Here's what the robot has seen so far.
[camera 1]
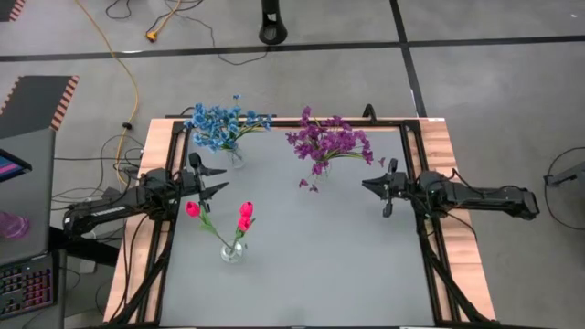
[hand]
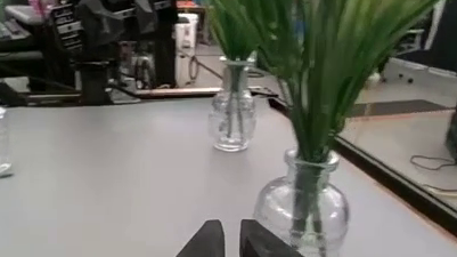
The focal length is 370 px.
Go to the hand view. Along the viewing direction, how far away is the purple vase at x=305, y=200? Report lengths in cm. 25.0 centimetres.
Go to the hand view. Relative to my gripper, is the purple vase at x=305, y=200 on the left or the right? Right.
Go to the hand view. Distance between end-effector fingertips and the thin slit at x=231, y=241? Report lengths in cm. 2.1 centimetres.
